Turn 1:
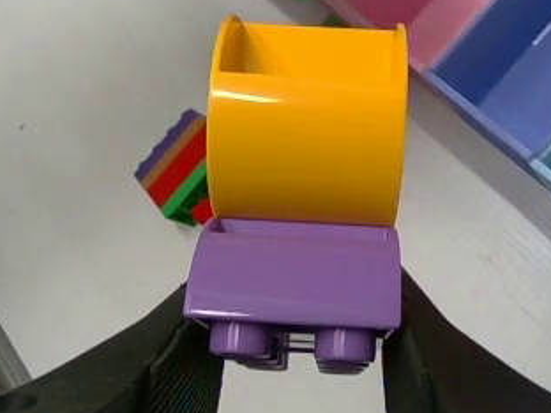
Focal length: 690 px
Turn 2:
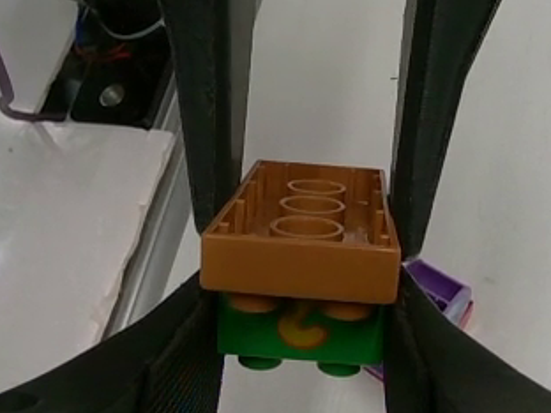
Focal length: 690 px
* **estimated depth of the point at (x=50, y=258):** 49.8 cm
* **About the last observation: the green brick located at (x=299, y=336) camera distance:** 12.2 cm
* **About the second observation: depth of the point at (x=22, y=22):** 61.9 cm
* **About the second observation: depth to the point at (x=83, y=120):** 54.1 cm
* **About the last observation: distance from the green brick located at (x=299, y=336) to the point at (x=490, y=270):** 30.0 cm
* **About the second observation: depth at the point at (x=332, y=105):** 48.1 cm
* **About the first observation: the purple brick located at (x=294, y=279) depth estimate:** 10.4 cm
